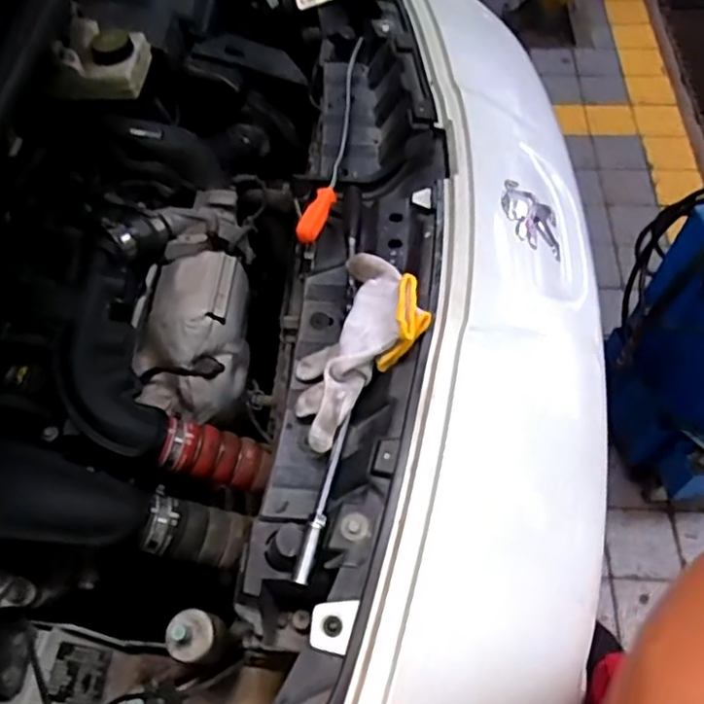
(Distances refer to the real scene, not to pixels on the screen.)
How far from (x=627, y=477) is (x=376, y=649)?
1152 mm

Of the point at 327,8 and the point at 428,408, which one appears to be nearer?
the point at 428,408

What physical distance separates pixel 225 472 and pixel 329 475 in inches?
6.90

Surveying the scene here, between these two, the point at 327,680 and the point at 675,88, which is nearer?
the point at 327,680

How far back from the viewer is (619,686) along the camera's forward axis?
27.6cm

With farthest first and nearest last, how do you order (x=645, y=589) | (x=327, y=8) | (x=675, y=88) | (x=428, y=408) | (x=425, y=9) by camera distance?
(x=675, y=88) → (x=645, y=589) → (x=327, y=8) → (x=425, y=9) → (x=428, y=408)

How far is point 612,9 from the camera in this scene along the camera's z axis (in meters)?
2.35

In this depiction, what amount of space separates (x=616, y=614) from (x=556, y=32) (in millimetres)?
1967

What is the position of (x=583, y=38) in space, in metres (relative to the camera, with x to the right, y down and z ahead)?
(0.822, -1.111, 2.323)

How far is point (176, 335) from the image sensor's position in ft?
2.72

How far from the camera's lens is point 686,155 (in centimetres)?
201.2

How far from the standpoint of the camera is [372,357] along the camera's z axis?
24.63 inches

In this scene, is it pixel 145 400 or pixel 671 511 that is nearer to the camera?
pixel 145 400

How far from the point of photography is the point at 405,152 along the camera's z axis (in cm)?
82.8

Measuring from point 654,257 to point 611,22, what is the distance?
4.635ft

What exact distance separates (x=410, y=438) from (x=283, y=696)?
234 mm

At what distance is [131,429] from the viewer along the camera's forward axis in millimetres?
737

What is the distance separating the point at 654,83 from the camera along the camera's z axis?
2.19m

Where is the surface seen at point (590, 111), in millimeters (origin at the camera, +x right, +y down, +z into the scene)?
(756, -762, 2076)

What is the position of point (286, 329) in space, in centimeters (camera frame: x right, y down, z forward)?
(-8.1, -2.8, 80.8)

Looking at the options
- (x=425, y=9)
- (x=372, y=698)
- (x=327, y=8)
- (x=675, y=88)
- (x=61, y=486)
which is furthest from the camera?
(x=675, y=88)

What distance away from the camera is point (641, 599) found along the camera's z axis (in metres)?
1.34

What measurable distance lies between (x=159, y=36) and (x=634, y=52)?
180.1 centimetres
